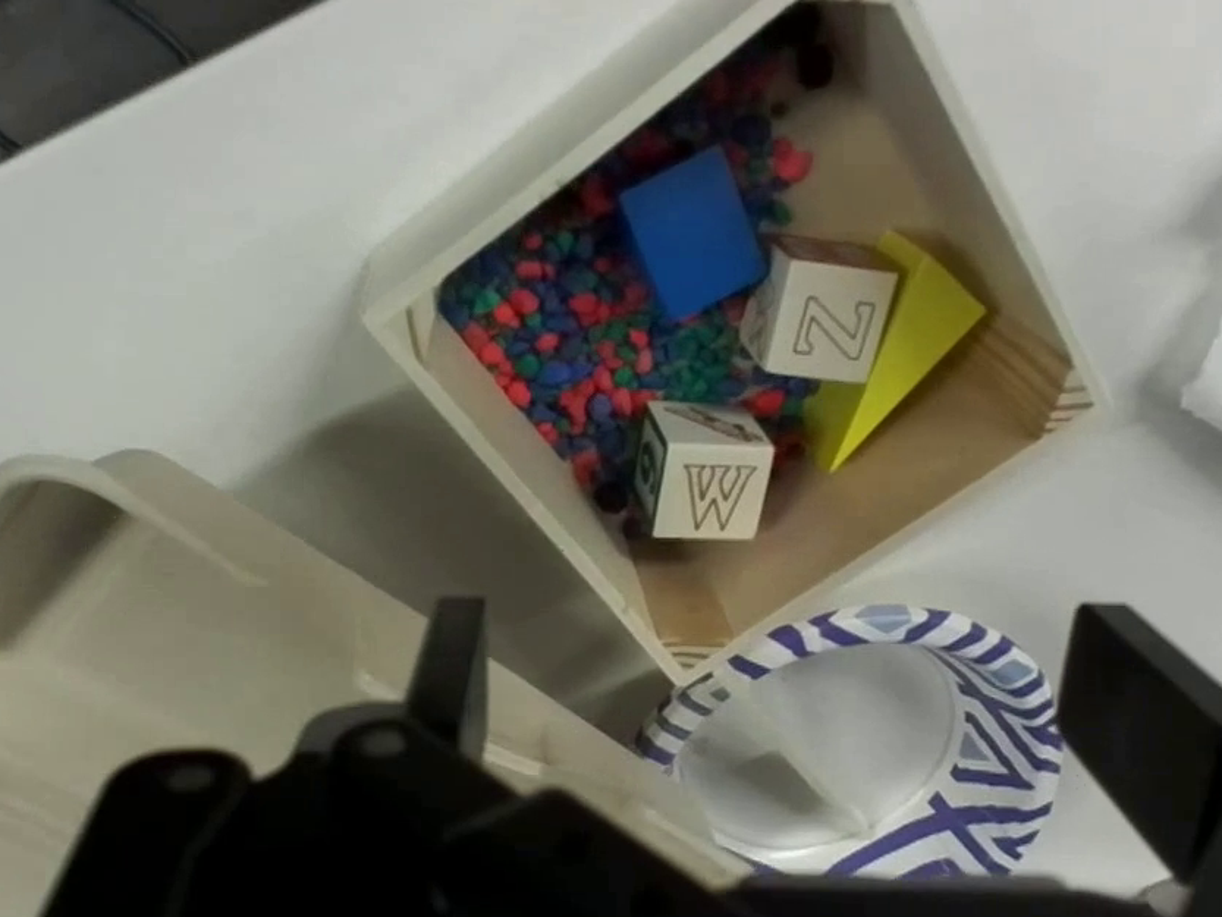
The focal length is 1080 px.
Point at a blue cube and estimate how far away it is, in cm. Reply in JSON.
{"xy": [690, 231], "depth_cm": 27.3}
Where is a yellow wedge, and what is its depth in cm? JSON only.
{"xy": [905, 344], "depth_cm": 28.5}
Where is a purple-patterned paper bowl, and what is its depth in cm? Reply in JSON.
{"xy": [986, 734], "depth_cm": 37.0}
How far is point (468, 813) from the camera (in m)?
0.098
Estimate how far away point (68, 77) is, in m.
1.067
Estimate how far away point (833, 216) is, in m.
0.294
